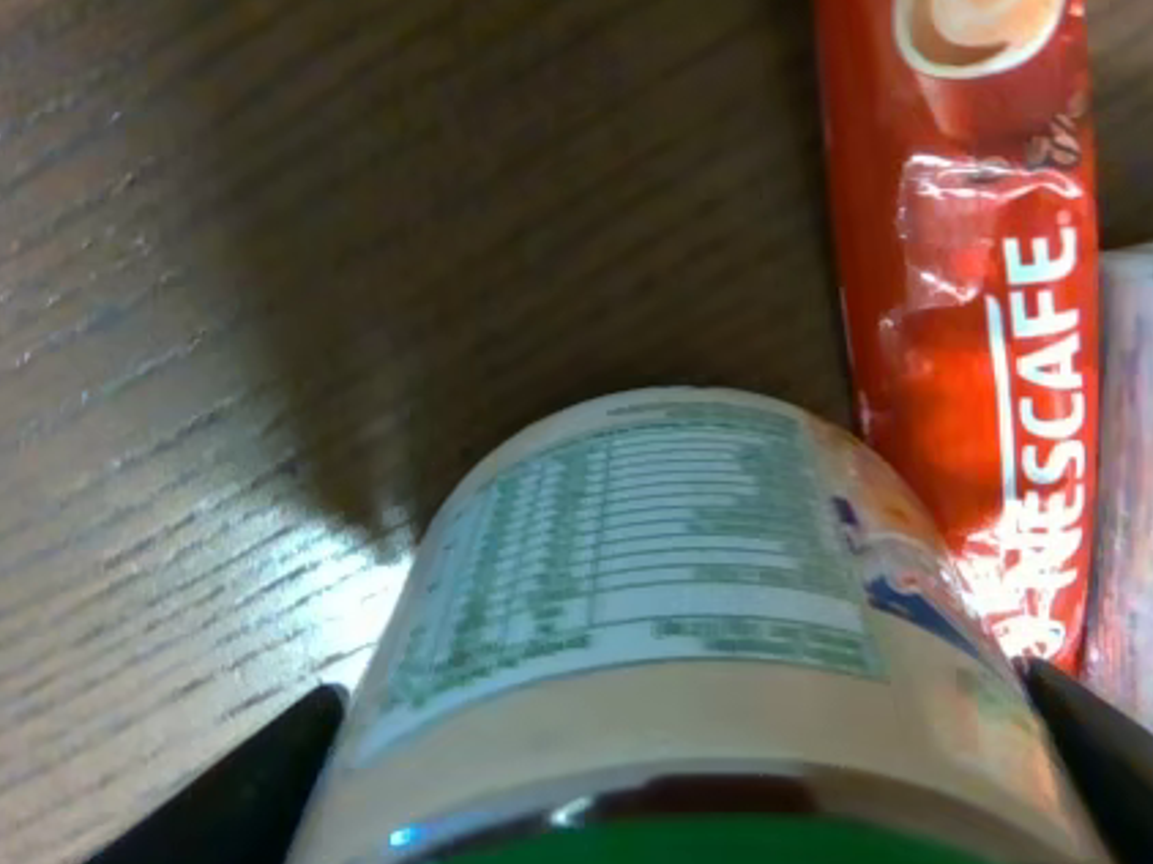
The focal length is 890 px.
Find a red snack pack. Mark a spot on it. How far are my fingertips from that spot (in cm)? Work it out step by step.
Where the fingertips would meet: pixel (662, 751), depth ≈ 9.5 cm
Red snack pack: pixel (949, 9), depth ≈ 8.2 cm
Ahead = object depth − fingertip depth = 8.2 − 9.5 = -1.3 cm
Right of the fingertips ≈ 2.7 cm
Down from the fingertips ≈ -7.4 cm
Total distance = √(ahead² + right² + down²) = √((-1.3)² + 2.7² + (-7.4)²) = 8.0 cm
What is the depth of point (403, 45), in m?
0.090
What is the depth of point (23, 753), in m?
0.115
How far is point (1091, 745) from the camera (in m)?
0.072
